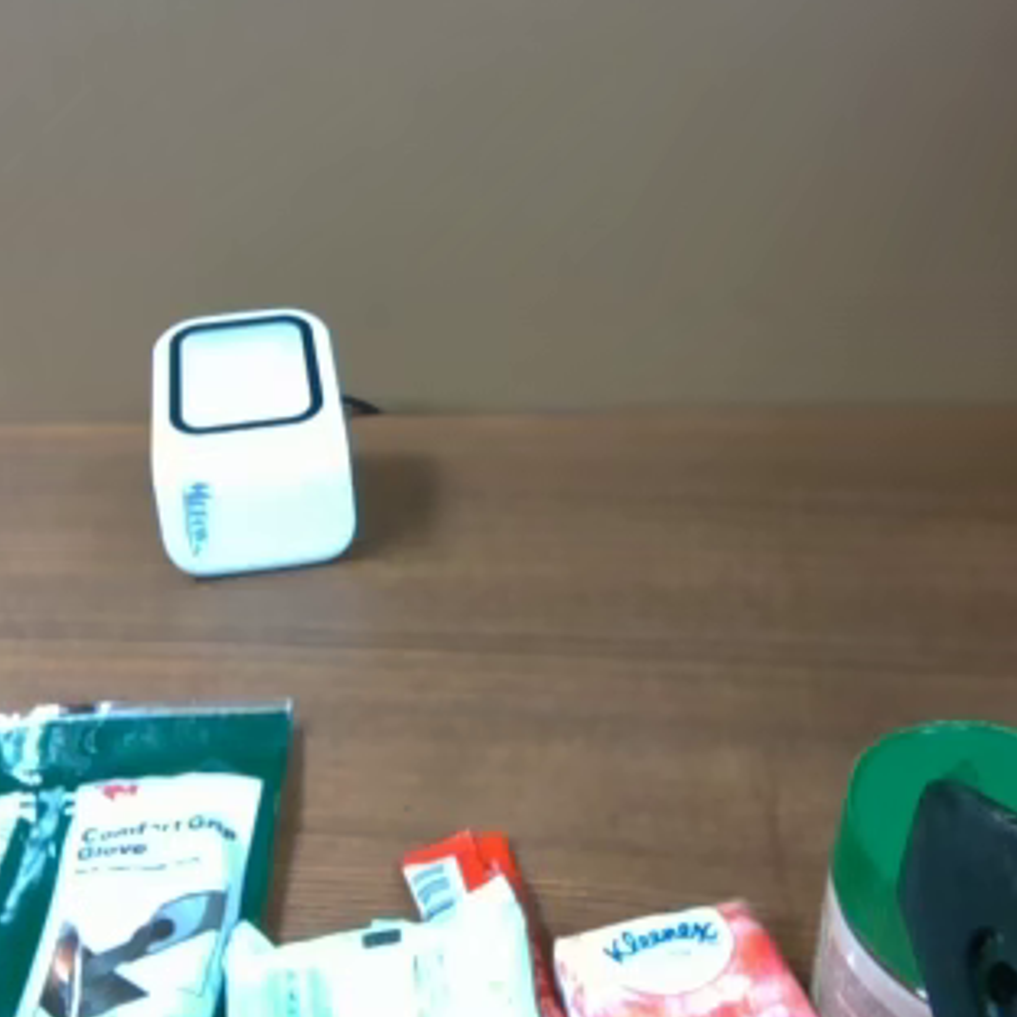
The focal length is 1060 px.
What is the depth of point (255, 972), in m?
0.267
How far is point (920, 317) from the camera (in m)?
0.578
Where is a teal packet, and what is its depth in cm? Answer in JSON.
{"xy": [83, 816], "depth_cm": 34.2}
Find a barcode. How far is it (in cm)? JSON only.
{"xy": [444, 868], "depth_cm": 32.2}
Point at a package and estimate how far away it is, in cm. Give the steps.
Pixel: (682, 969)
Endpoints: (559, 968), (787, 968)
Apparent span = 787 - 559 = 228 px
Physical span ~ 5.5 cm
Depth = focal length * physical span / apparent span = 1060 * 5.5 / 228 = 25.6 cm
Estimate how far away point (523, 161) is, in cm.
56.6
